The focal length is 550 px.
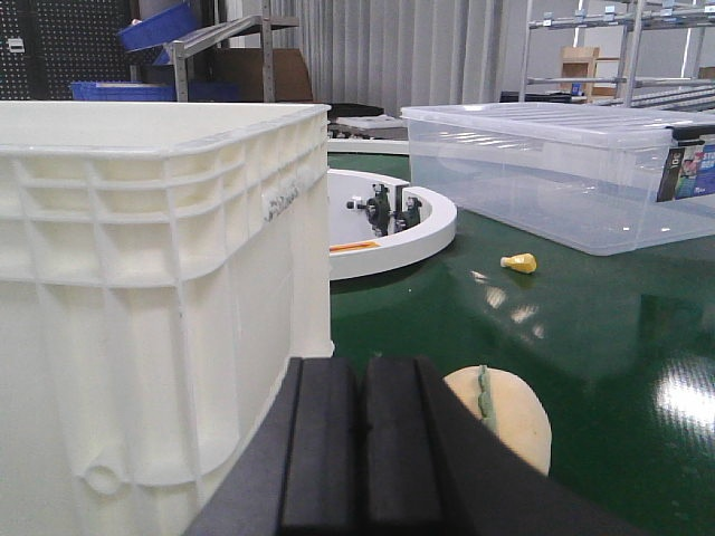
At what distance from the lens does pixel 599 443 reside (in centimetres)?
39.2

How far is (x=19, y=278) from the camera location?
0.736 feet

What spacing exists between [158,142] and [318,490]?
45.3cm

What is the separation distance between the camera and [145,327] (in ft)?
0.731

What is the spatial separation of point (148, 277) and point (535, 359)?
39.2 centimetres

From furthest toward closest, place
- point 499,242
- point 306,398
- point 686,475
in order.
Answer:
point 499,242 → point 686,475 → point 306,398

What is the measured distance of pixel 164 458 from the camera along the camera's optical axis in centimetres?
23.7

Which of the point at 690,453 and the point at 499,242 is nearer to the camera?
the point at 690,453

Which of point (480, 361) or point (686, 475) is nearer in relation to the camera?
point (686, 475)

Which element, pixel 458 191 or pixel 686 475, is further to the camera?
pixel 458 191

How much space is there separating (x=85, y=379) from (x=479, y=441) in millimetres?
202

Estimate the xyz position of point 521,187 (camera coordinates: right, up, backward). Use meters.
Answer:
(0.259, 0.102, -0.898)

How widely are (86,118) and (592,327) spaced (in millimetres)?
521

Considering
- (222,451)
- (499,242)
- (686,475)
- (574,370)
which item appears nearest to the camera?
(222,451)

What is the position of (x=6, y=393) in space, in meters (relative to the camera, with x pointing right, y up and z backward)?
(-0.156, -0.063, -0.244)

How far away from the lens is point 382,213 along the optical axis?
110.8cm

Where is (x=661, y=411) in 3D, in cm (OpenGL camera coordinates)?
(23.2, -12.5, -43.1)

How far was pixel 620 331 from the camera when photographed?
56.5cm

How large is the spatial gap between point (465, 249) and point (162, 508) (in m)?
0.638

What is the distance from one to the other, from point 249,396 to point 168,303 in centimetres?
8.9

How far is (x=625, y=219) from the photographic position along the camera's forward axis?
779mm

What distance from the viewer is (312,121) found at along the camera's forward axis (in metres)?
0.380

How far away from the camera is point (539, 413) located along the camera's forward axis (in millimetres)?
328
